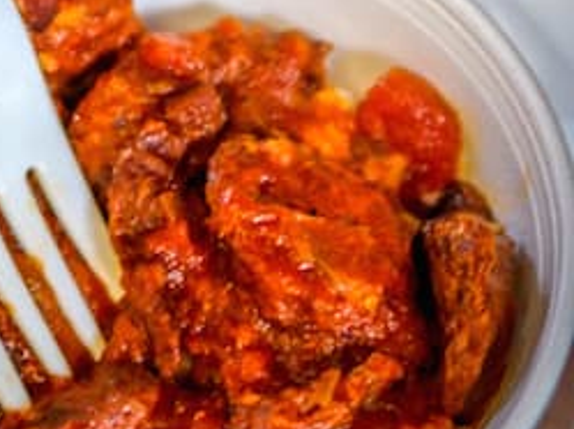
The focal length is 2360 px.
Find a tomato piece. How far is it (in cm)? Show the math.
Pixel: (413, 128)
Opposite edges: (383, 74), (446, 183)
Apparent span = √((446 − 383)² + (183 − 74)²) = 126 px
Real span ≈ 1.8 cm
Distance from the camera = focal length × real span ÷ apparent span = 2360 × 1.8 ÷ 126 = 33.7 cm
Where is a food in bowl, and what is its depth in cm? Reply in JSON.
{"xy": [224, 300], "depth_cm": 31.4}
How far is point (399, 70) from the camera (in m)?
0.34
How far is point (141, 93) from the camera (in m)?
0.33
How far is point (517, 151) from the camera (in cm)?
32.3
